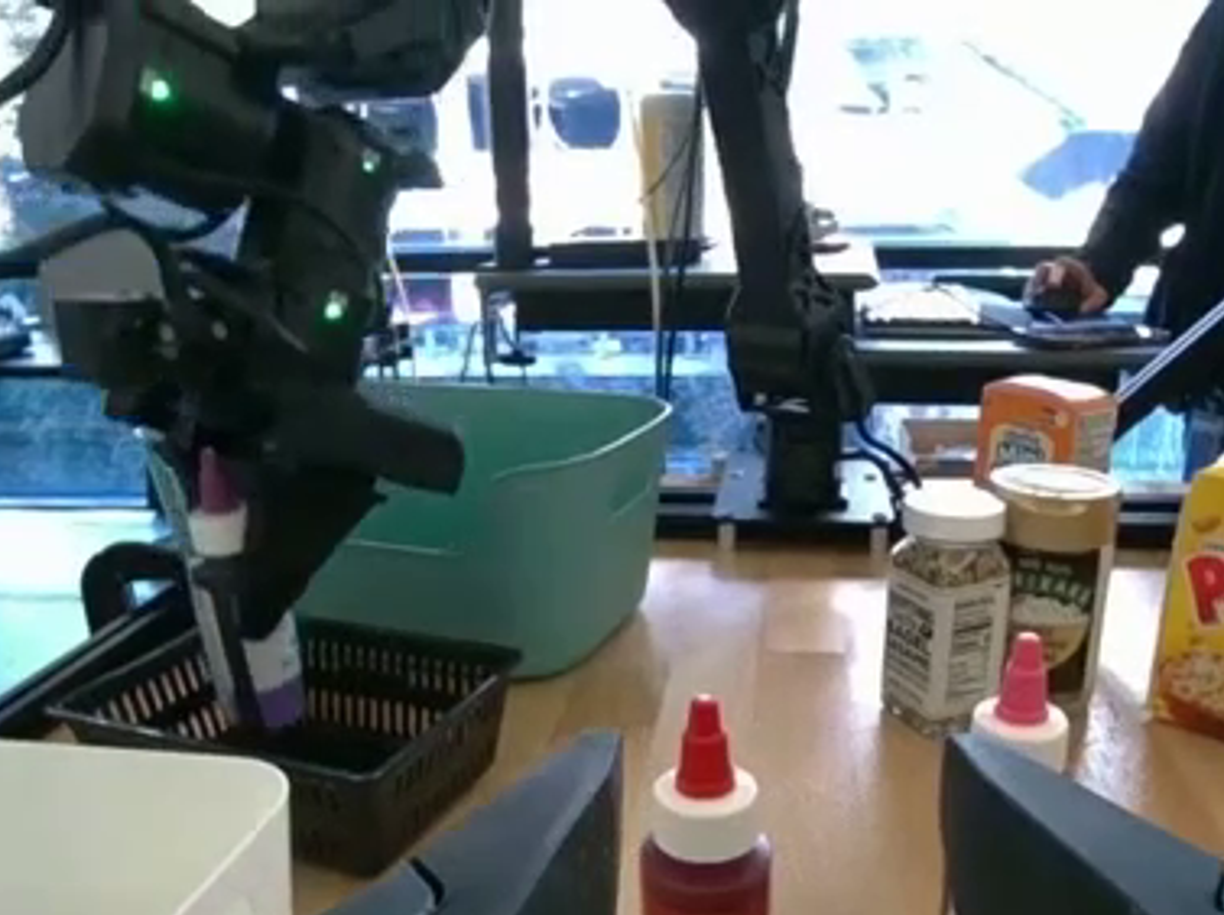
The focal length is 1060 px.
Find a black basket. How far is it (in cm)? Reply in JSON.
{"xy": [365, 796], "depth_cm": 37.0}
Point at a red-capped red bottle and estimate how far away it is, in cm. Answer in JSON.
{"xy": [706, 848], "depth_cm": 26.4}
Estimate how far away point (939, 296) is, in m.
1.452
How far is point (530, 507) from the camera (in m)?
0.495
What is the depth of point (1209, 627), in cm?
47.2
